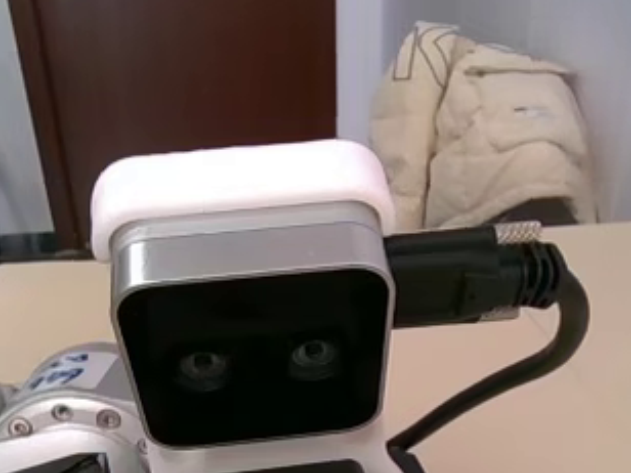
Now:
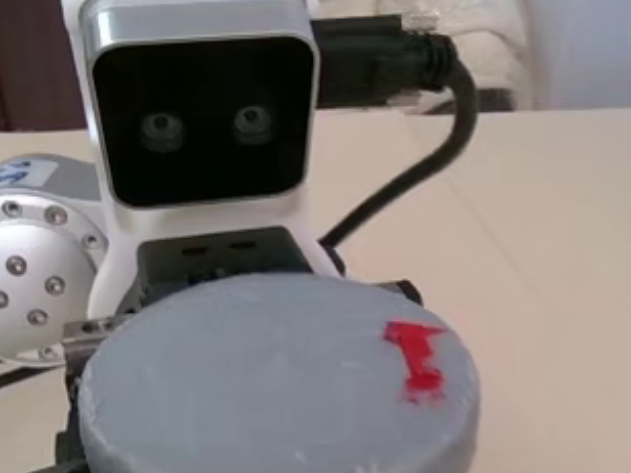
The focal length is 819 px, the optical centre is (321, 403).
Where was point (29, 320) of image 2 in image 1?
out of view
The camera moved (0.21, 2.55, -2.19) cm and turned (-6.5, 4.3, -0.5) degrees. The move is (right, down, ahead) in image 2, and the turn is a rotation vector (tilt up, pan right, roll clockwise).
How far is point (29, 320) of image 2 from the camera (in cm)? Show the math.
Same point in image 1: out of view, so can't triangulate
Estimated depth ~ 23.8 cm
